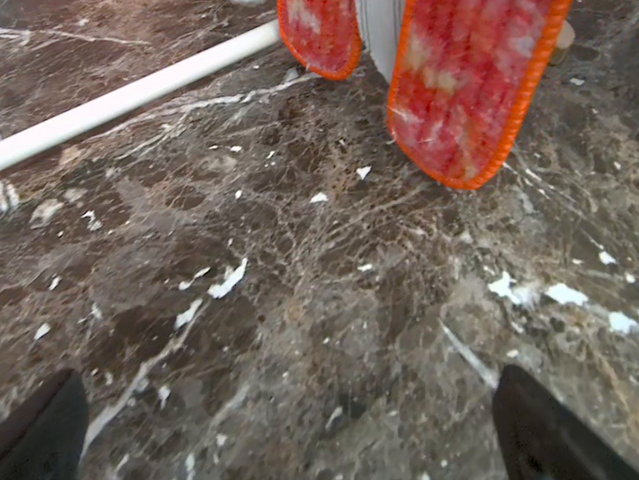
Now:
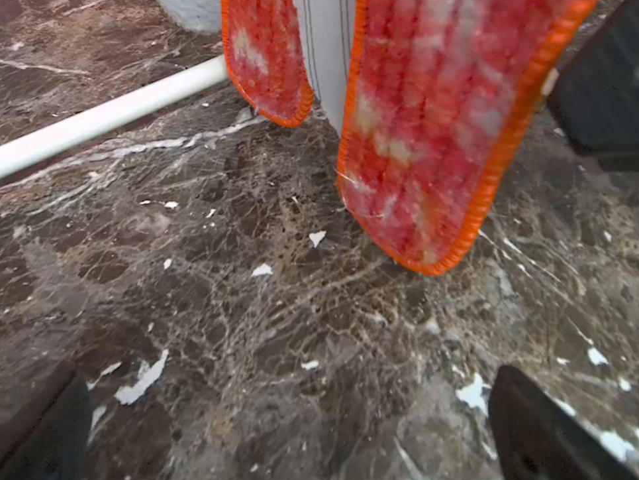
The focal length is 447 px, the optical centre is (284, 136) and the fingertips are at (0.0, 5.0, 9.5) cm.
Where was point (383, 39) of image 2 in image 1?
out of view
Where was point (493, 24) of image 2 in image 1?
out of view
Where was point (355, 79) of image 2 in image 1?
[408, 24]
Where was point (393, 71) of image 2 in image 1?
[443, 12]
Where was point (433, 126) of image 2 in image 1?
[477, 54]
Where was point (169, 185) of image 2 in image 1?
[232, 133]
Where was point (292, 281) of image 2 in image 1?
[345, 206]
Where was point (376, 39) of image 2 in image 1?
out of view
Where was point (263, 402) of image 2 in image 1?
[328, 294]
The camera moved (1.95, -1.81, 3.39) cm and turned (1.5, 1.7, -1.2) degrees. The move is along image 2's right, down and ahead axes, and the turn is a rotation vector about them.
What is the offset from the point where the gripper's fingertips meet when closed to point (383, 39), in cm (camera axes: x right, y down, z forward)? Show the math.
In image 1: out of view, so can't triangulate
Depth by eye ≈ 12.3 cm
Right of the camera ≈ 2.7 cm
Down from the camera ≈ -2.5 cm
From the fingertips = (right, down, depth) - fingertips = (2.7, -2.5, 12.3) - (0.0, 5.0, 9.5) = (2.7, -7.5, 2.8) cm
Would closing now pinch that exact spot? no
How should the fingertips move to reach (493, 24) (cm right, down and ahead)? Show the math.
In image 1: out of view, so can't triangulate
Depth by eye ≈ 9.8 cm
Right of the camera ≈ 4.6 cm
Down from the camera ≈ -2.3 cm
From the fingertips = (right, down, depth) - fingertips = (4.6, -2.3, 9.8) - (0.0, 5.0, 9.5) = (4.6, -7.3, 0.3) cm
Would closing now pinch that exact spot? no
